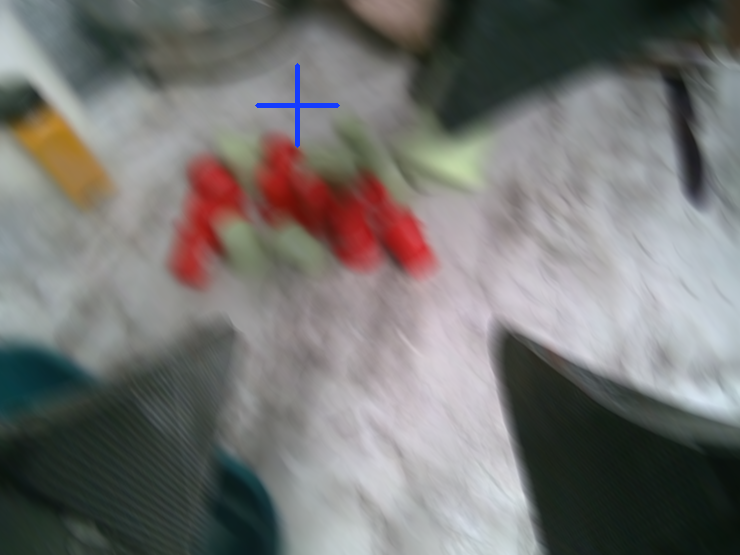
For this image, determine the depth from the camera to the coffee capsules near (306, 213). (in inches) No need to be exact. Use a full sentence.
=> In this image, the depth of the coffee capsules near (306, 213) is roughly 15 inches.
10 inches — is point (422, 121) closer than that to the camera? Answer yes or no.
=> Yes
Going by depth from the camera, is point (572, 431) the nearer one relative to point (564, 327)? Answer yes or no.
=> Yes
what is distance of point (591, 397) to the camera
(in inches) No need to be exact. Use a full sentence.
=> In this image, the depth of point (591, 397) is roughly 3 inches.
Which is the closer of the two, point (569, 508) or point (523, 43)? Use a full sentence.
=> Weighing point (569, 508) against point (523, 43) for camera distance, the nearer is point (569, 508).
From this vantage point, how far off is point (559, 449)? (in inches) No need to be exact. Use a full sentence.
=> From where the picture was taken, point (559, 449) is about 4 inches away.
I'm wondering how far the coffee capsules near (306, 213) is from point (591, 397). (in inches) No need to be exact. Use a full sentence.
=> Going straight from point (591, 397) to the coffee capsules near (306, 213) covers 12 inches.
